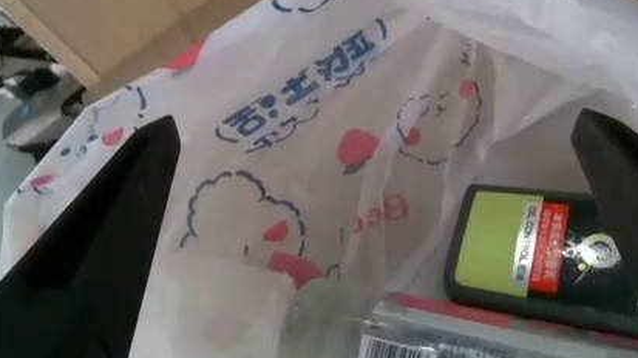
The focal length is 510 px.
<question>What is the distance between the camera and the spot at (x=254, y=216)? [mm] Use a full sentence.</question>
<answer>Measured from the camera, the spot at (x=254, y=216) is 313 millimeters away.</answer>
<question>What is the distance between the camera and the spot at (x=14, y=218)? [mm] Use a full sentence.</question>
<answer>Measured from the camera, the spot at (x=14, y=218) is 246 millimeters away.</answer>
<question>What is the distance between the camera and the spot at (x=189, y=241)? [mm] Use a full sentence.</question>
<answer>Measured from the camera, the spot at (x=189, y=241) is 298 millimeters away.</answer>
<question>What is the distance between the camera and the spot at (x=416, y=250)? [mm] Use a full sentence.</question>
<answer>Measured from the camera, the spot at (x=416, y=250) is 287 millimeters away.</answer>
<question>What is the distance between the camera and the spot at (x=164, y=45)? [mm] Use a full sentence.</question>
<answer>Measured from the camera, the spot at (x=164, y=45) is 560 millimeters away.</answer>
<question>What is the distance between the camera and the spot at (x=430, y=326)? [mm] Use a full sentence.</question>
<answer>Measured from the camera, the spot at (x=430, y=326) is 215 millimeters away.</answer>
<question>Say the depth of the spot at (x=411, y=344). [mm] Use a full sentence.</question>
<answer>The spot at (x=411, y=344) sits 211 millimeters from the camera.</answer>
